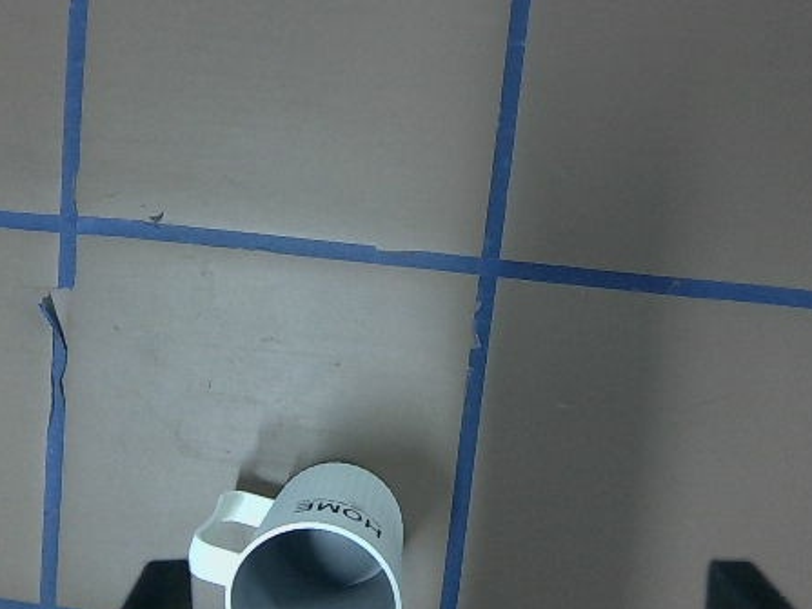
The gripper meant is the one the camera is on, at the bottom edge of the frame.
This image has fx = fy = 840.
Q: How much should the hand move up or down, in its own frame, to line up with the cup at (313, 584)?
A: Move 152 millimeters down.
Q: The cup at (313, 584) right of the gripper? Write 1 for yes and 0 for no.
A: 0
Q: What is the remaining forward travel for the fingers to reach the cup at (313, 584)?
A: Around 309 millimeters to go.
